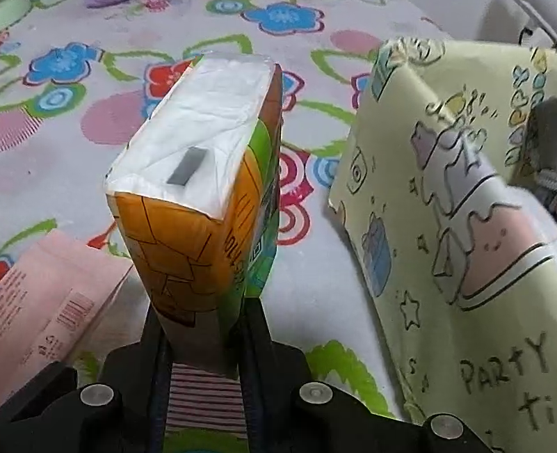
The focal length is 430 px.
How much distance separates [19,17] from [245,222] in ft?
1.725

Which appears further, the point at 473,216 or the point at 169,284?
the point at 473,216

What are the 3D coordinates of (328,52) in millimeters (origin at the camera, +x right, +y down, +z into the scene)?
(47, -146, 345)

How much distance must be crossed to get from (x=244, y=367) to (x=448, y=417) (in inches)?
1.87

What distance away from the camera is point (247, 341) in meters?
0.101

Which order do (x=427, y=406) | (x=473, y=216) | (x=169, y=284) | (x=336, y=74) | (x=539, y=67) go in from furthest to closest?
(x=336, y=74)
(x=539, y=67)
(x=427, y=406)
(x=473, y=216)
(x=169, y=284)

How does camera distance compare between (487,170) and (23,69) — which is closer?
(487,170)

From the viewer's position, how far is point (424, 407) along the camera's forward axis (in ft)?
0.434

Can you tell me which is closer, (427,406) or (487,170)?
(487,170)

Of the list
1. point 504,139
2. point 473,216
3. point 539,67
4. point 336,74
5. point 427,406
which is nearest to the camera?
point 473,216

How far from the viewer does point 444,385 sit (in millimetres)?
120

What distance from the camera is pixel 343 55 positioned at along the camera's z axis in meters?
0.343

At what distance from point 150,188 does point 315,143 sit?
7.92 inches

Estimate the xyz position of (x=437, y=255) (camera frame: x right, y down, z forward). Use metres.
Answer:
(0.047, 0.009, 0.121)

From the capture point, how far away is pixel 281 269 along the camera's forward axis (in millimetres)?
197

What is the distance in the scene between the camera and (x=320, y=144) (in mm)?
258

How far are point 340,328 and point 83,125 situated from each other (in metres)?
0.211

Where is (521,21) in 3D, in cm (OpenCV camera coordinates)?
(51.7, -39.8, 70.1)

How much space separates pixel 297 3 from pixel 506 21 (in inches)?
21.24

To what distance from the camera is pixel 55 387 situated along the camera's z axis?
0.317 ft

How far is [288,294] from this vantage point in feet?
0.620

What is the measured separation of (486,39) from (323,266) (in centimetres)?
76.4

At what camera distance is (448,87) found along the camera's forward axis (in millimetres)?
160
